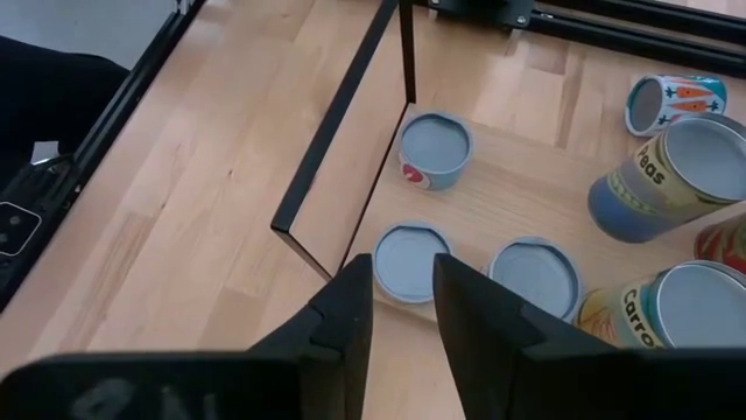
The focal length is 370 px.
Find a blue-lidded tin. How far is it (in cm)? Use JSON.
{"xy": [436, 144], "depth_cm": 33.2}
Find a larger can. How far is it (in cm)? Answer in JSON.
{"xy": [680, 180], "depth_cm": 23.6}
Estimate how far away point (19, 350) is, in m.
0.334
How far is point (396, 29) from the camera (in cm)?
32.6
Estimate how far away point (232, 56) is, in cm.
45.1
